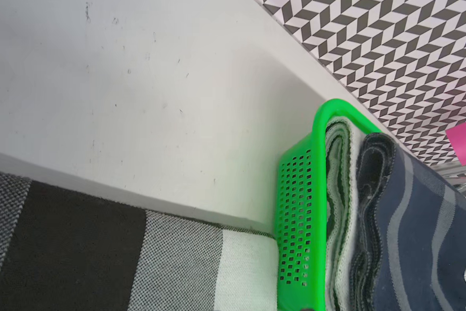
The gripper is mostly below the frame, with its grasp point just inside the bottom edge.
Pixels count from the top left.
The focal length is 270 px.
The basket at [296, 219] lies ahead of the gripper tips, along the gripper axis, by 17 centimetres.
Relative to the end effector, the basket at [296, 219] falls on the right.
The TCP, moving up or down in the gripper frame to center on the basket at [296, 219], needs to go 10 centimetres down.
